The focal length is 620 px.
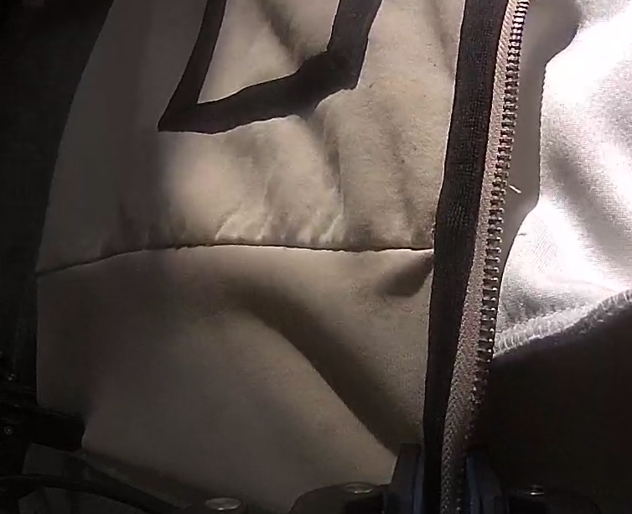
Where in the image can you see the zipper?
(494,173)

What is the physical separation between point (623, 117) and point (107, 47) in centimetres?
29.6

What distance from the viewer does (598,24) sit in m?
0.166

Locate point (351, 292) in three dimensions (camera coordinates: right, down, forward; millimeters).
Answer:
(11, 11, 189)

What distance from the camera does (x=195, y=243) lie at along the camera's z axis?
0.245 metres

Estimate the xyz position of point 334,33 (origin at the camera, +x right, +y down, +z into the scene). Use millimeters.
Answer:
(4, -84, 228)

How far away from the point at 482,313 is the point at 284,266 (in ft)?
0.334

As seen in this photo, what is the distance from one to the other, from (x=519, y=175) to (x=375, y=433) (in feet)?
0.275

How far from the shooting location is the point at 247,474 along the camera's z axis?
0.205 metres

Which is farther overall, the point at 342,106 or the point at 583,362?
the point at 342,106

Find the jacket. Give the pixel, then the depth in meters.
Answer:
[251, 90], 0.253 meters

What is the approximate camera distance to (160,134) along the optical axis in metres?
0.285

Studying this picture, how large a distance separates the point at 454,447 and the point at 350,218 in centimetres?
9.7

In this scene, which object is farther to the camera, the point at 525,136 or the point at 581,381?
the point at 525,136

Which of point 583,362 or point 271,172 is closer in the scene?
point 583,362

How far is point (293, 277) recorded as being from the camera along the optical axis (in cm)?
20.6

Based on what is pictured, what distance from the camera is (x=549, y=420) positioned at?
14.3cm

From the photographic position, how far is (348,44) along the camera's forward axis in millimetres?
221

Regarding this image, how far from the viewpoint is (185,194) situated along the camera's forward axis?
10.14 inches
